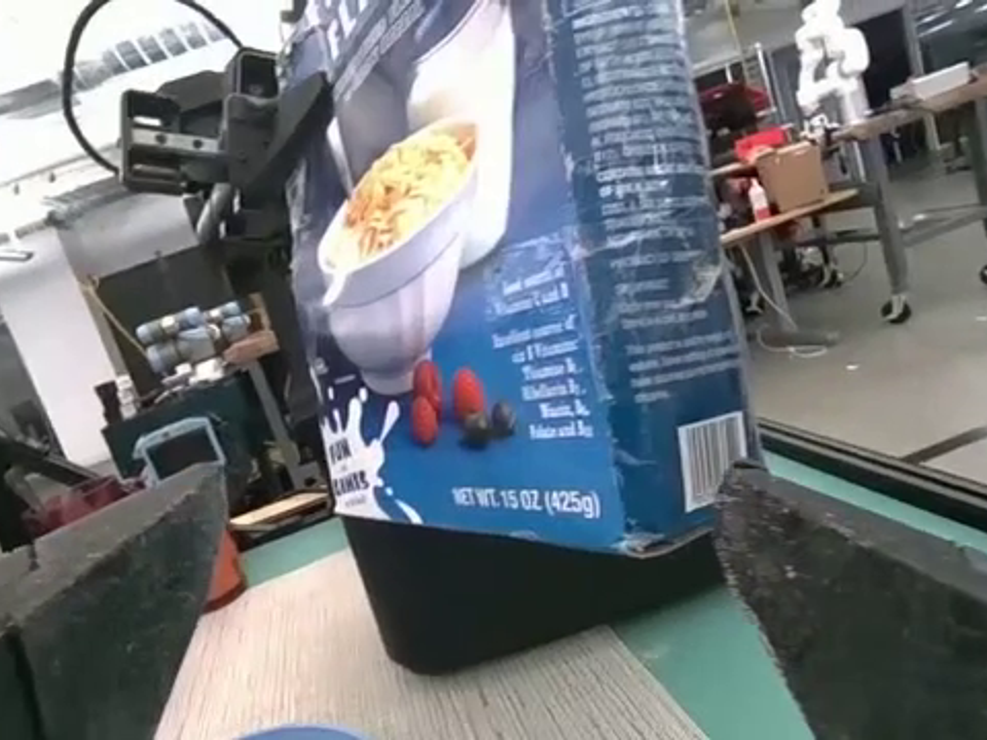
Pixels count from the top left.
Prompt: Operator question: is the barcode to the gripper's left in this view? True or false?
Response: false

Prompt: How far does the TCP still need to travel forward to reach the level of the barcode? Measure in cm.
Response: 6.9 centimeters

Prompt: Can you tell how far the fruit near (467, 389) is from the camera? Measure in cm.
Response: 24.4 centimeters

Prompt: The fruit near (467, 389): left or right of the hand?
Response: right

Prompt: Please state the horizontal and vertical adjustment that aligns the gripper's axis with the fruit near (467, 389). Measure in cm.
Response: right 1.5 centimeters; down 3.6 centimeters

